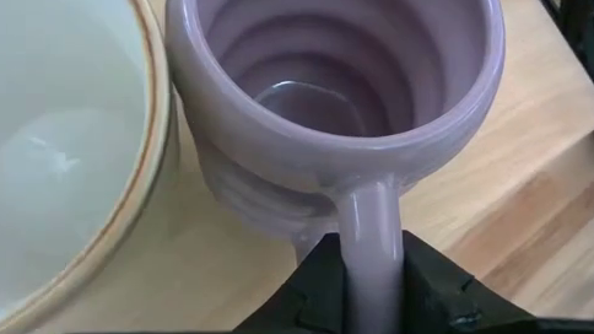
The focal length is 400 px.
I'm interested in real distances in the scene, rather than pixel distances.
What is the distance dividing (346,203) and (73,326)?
0.470ft

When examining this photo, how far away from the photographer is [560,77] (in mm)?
240

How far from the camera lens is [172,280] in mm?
178

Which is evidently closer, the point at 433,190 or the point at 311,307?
the point at 311,307

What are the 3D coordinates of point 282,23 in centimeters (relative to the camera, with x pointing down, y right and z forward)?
(-5.3, -0.5, 14.9)

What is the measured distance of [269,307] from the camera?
0.065m

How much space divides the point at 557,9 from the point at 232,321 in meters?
0.454

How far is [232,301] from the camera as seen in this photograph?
18.1cm

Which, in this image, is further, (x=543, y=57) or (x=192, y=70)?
(x=543, y=57)

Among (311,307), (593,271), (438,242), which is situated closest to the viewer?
(311,307)

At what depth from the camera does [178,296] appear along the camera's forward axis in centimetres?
17.7

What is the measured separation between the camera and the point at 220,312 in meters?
0.179

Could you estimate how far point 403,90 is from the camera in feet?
0.487

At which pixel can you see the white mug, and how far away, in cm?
(12, 166), 17.2 cm

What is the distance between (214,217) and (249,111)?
11.2 cm

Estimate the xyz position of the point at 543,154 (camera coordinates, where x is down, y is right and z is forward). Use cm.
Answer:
(-0.8, 14.6, 22.6)

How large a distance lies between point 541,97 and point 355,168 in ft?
0.682

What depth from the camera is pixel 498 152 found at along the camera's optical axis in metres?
0.221
